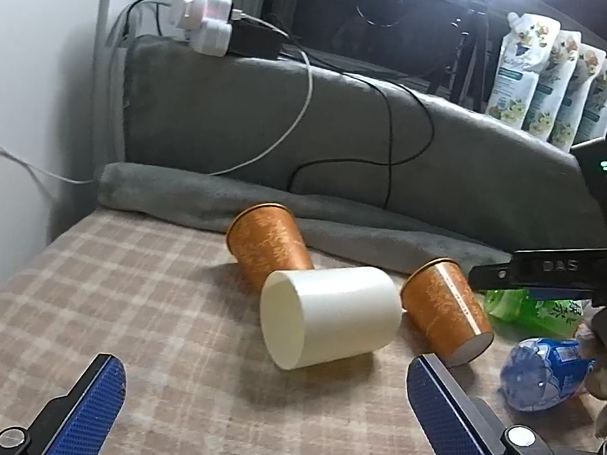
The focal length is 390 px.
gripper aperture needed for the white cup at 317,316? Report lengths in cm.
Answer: 6.6 cm
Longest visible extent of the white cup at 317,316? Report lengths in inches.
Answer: 4.4 in
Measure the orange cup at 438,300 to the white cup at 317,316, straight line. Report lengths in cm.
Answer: 13.3 cm
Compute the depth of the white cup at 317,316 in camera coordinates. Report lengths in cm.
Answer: 25.2 cm
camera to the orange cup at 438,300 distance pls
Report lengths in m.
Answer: 0.315 m
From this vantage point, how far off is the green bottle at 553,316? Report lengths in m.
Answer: 0.341 m
